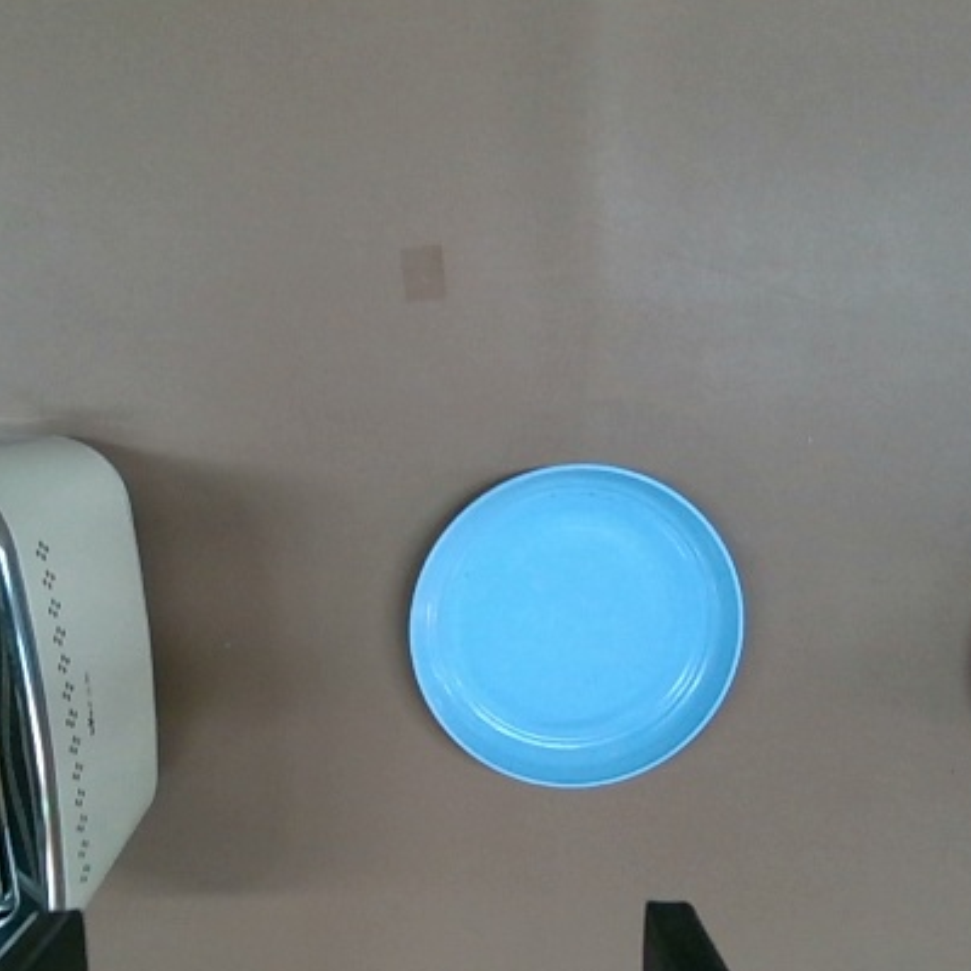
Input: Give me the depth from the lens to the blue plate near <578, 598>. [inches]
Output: 22.4 in
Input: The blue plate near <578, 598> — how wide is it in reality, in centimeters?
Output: 19.7 cm
